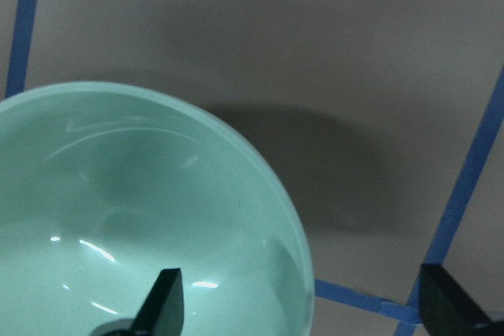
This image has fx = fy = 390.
Q1. Lateral offset direction of the green bowl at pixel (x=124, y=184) relative to the TCP: left or right?
A1. left

Q2. My hand camera: how far up or down to the green bowl from my aim? Answer in cm.
A2. 3.0 up

